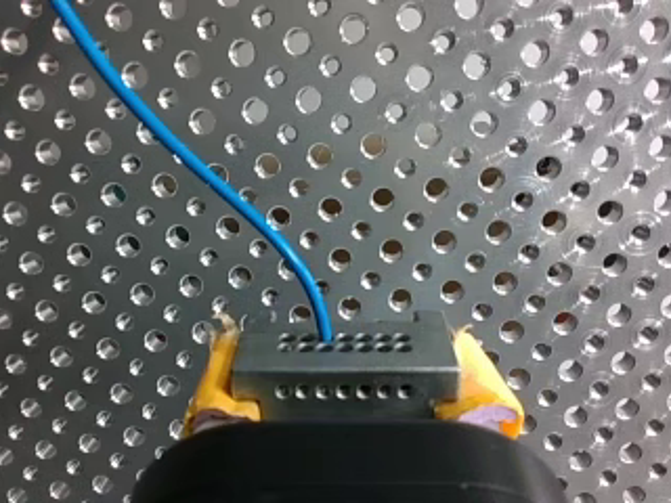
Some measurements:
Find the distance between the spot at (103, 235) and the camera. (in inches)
9.7 inches

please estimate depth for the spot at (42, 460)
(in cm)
27.2 centimeters

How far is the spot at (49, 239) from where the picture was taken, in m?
0.249 meters

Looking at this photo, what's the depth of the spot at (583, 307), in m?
0.243 meters

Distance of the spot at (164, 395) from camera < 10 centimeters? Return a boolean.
false

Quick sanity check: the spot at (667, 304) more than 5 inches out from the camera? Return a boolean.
true

